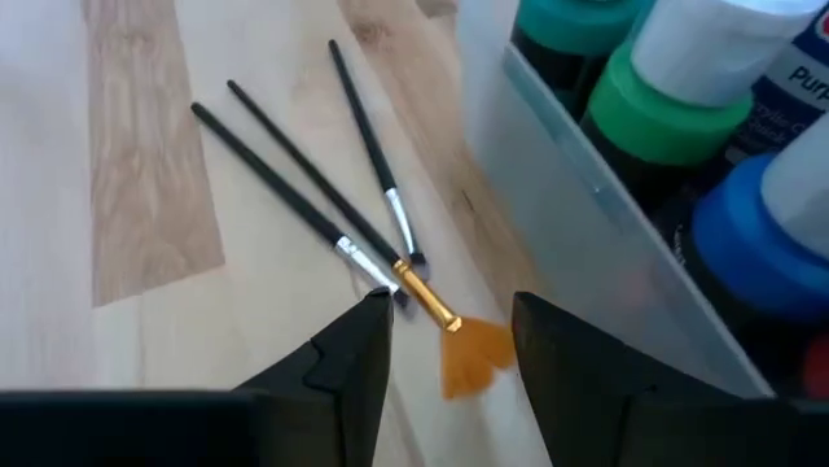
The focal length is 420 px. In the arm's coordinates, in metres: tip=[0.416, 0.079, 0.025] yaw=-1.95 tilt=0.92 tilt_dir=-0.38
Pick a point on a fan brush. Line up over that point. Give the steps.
Fan brush: pixel (456, 340)
Where the gripper would land: (445, 352)
Gap right in the picture: about 0.004 m
Gap up in the picture: about 0.004 m
Picture right, in the arm's axes = (cos(yaw), sin(yaw)) = (cos(-1.95), sin(-1.95)) = (-0.370, -0.929)
Picture up, in the arm's axes = (-sin(yaw), cos(yaw)) = (0.929, -0.370)
Move = gap right * picture right + gap up * picture up = 0.004 * (-0.370, -0.929) + 0.004 * (0.929, -0.370) = (0.002, -0.005) m
Target = tip + move = (0.416, 0.079) + (0.002, -0.005) = (0.418, 0.074) m
Length of the move = sqrt(0.002^2 + (-0.005)^2) = 0.005 m
Already lined up (within 0.02 m)? 0.005 < 0.02, so yes
